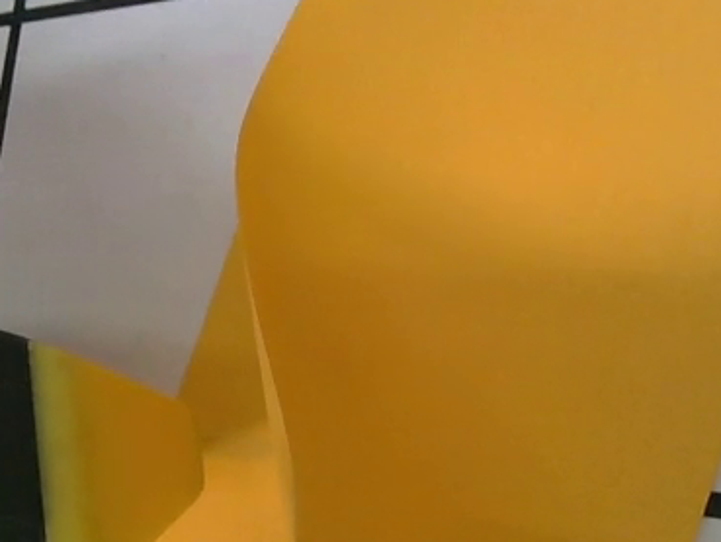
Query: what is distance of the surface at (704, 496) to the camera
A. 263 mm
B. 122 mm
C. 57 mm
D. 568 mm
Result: B.
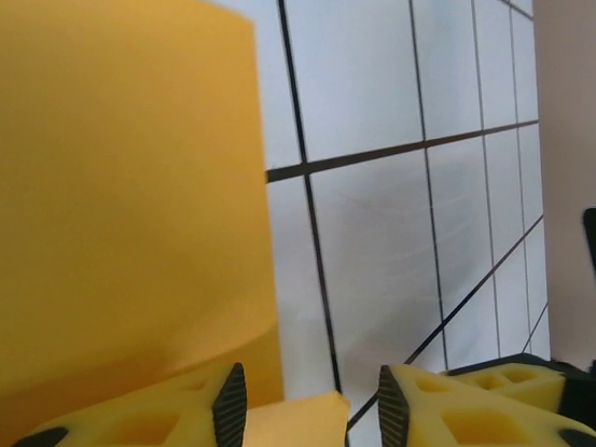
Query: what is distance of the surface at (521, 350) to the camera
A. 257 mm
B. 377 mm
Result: B.
